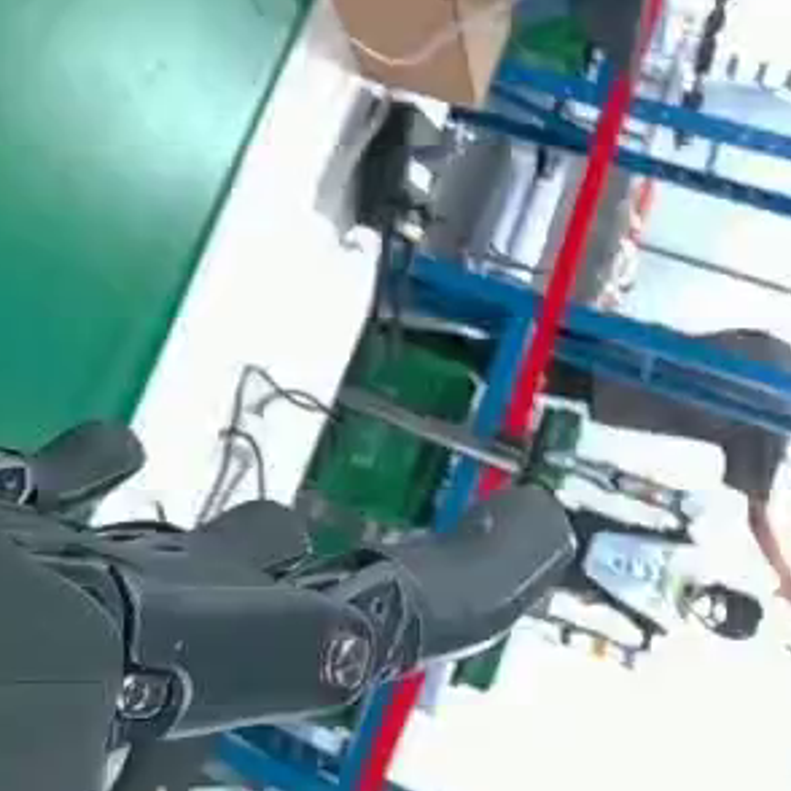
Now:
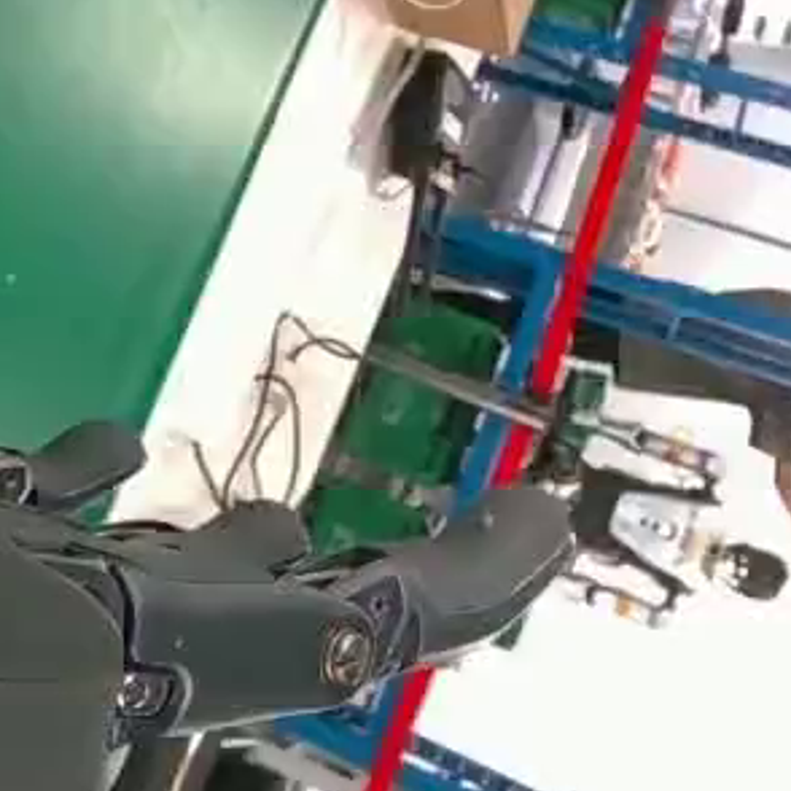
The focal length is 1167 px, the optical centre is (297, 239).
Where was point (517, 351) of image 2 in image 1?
[492, 390]
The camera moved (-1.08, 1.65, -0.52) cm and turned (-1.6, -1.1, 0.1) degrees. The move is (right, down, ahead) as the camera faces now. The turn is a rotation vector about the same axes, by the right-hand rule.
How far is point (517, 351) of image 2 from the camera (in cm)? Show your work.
Same point in image 1: (492, 390)
Lens distortion: small
Without the rotation = (492, 390) rotated by (1.6, 1.1, -0.1) degrees = (515, 357)
Parallax in y = 357 - 351 = 6 px, too small to triangulate
Depth: about 232.9 cm
